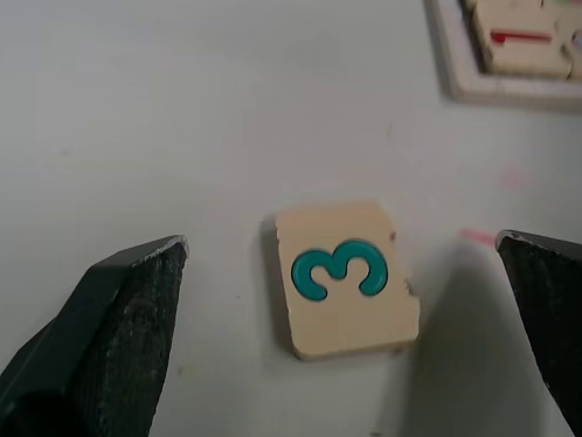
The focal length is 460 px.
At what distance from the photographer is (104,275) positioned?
0.073 metres

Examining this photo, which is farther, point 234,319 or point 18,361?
point 234,319

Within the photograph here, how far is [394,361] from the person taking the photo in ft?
0.310

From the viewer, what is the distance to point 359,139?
5.06 inches

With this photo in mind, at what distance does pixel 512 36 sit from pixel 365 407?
130 millimetres

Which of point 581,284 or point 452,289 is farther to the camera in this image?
point 452,289

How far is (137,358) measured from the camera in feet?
0.242

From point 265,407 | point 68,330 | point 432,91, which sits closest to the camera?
point 68,330

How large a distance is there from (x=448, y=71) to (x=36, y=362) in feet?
0.451

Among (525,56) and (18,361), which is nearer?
(18,361)

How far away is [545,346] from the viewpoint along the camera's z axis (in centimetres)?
8.3

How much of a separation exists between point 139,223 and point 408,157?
2.85 inches

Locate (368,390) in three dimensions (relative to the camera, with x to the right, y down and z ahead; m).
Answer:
(0.015, 0.034, 0.091)

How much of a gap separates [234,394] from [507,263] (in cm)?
6.2

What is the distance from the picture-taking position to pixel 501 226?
0.113 m

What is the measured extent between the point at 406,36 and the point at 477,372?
11.3 cm

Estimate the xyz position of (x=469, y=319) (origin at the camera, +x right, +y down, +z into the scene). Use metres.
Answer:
(0.039, 0.022, 0.100)

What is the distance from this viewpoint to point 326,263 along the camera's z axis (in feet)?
0.338

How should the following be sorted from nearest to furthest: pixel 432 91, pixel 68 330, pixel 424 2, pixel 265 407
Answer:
pixel 68 330, pixel 265 407, pixel 432 91, pixel 424 2

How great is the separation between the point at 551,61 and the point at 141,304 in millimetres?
143

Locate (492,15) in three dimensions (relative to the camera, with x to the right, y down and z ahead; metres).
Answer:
(0.071, -0.071, 0.156)

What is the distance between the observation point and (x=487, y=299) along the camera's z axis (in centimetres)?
10.2

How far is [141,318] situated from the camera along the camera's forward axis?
76 millimetres
